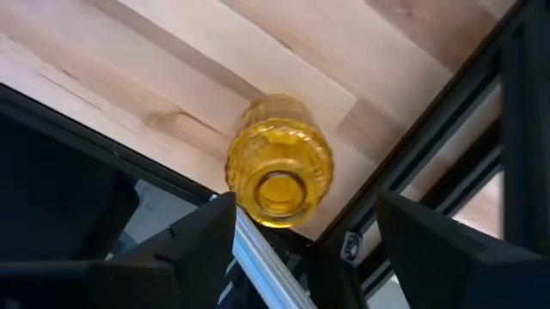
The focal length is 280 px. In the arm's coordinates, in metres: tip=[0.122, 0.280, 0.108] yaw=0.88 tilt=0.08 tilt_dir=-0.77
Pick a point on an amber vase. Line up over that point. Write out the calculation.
Amber vase: at (278, 161)
Where the gripper would land: (303, 173)
Gap right in the image ≈ -0.011 m
Gap up in the image ≈ 0.006 m
Image right, in the arm's axes = (cos(yaw), sin(yaw)) = (cos(0.88), sin(0.88)) = (0.637, 0.771)
Image up, in the arm's axes = (-sin(yaw), cos(yaw)) = (-0.771, 0.637)
Move = gap right × image right + gap up × image up = -0.011 × (0.637, 0.771) + 0.006 × (-0.771, 0.637) = (-0.012, -0.005) m
Target = tip + move = (0.122, 0.280) + (-0.012, -0.005) = (0.110, 0.275) m
Length of the move = √((-0.012)² + (-0.005)²) = 0.013 m
Lined up to begin with (within 0.02 m)? 0.013 < 0.02, so yes
